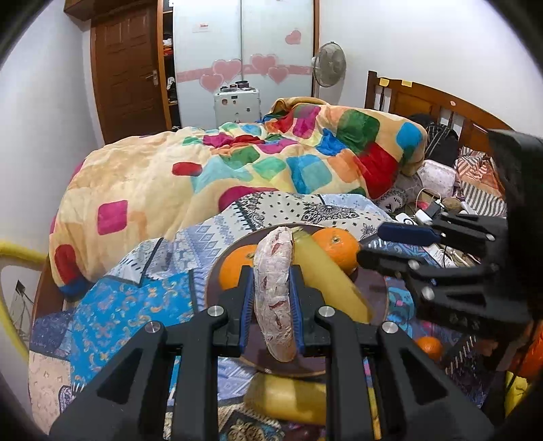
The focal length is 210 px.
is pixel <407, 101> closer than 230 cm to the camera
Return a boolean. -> true
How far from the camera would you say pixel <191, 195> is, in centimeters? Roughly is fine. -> 44 cm
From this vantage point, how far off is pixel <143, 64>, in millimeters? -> 1476 mm
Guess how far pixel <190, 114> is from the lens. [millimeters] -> 1616 mm
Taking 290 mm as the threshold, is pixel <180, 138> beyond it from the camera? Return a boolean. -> true
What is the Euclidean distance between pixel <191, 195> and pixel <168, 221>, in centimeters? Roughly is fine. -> 8 cm
